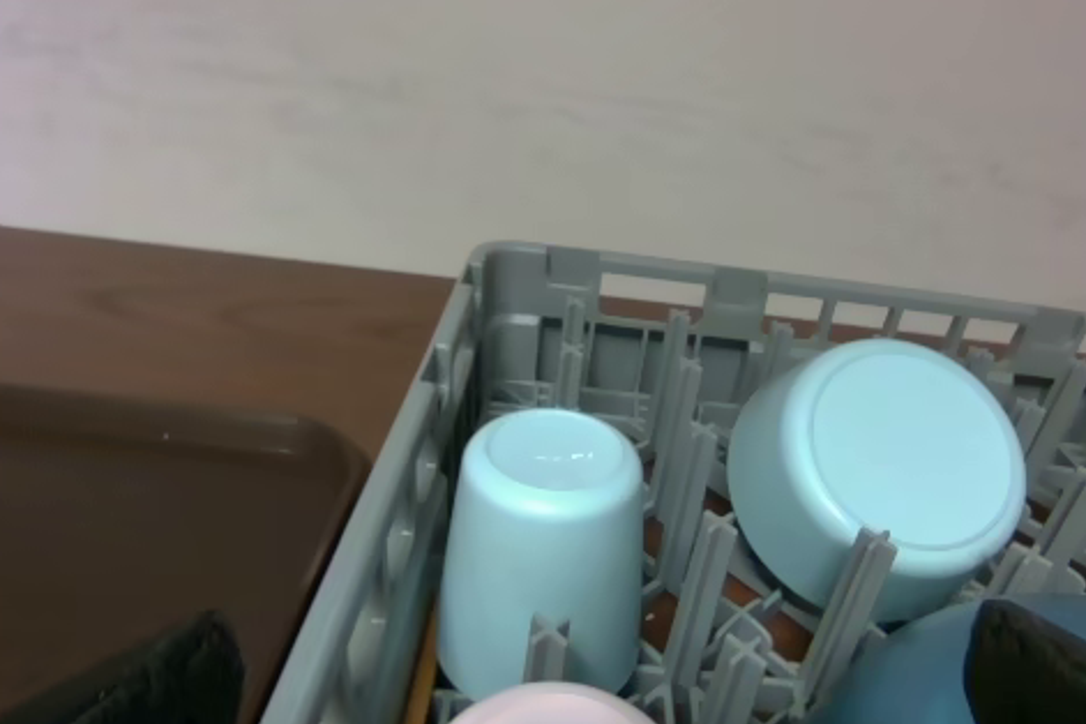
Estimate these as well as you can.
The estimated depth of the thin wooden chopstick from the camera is 25.9 centimetres.
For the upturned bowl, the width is 11.2 centimetres.
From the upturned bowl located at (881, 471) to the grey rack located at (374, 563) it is 18.4 centimetres.
